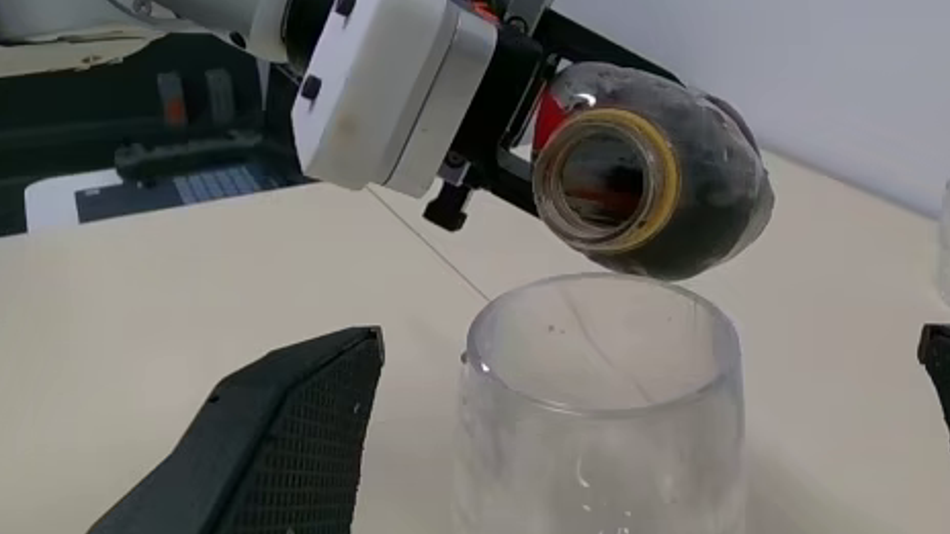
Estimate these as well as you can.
What's the dark drink near [715, 203]'s width?
I'd put it at 5.8 centimeters.
